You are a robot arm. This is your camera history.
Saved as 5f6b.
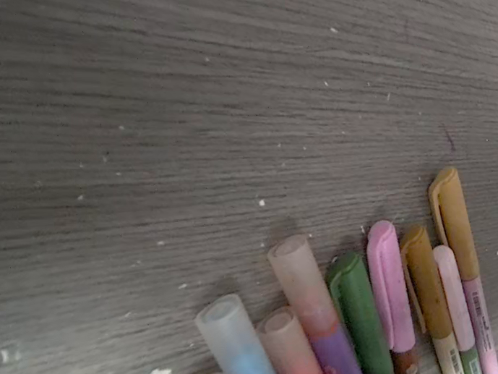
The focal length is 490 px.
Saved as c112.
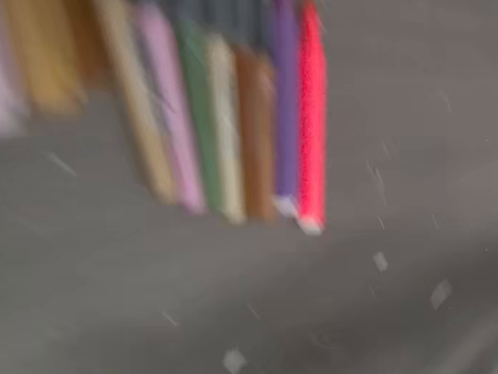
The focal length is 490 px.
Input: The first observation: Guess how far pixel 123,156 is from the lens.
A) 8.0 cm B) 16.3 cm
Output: B) 16.3 cm
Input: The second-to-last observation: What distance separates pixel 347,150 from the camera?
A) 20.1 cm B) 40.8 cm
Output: A) 20.1 cm
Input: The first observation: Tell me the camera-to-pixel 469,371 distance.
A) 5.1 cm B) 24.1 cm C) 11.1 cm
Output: B) 24.1 cm
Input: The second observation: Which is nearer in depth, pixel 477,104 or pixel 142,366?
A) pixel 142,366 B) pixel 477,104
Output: A) pixel 142,366
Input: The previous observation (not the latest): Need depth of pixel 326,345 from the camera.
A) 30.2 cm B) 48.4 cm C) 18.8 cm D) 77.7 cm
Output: C) 18.8 cm
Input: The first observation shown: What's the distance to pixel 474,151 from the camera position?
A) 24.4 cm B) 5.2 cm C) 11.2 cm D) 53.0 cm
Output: A) 24.4 cm
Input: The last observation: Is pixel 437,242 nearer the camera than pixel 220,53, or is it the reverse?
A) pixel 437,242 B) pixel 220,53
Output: B) pixel 220,53
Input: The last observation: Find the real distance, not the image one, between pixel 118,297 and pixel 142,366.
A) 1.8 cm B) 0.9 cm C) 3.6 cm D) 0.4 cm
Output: C) 3.6 cm
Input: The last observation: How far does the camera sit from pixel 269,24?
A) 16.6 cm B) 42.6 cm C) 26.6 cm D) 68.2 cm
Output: C) 26.6 cm
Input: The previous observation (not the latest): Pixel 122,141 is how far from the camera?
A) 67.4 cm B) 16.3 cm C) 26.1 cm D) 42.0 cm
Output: B) 16.3 cm
